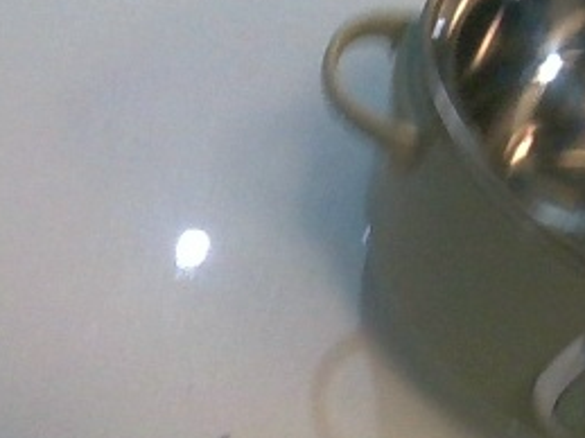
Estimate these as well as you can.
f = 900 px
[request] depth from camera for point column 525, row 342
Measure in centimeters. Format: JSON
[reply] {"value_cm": 33.8}
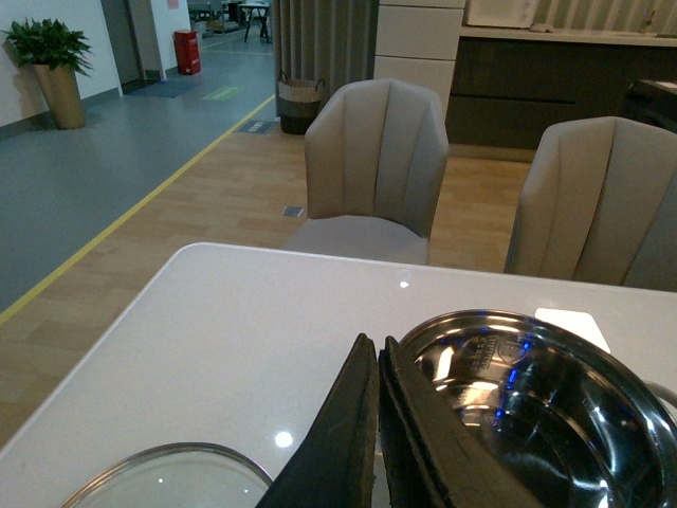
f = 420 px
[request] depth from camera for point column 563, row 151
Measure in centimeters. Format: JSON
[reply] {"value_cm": 104.1}
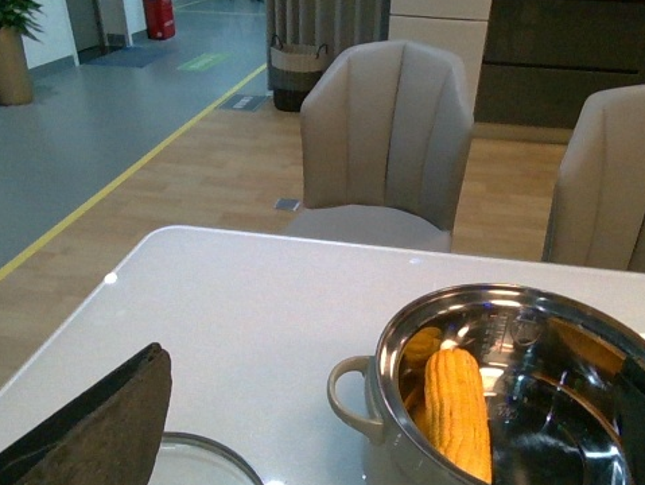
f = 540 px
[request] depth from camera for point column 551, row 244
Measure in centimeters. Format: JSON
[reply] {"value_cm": 115.4}
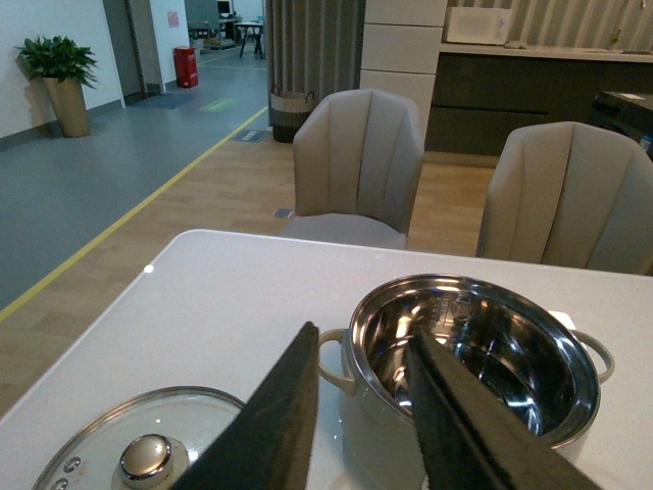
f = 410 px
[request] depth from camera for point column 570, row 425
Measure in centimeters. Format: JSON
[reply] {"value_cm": 32.8}
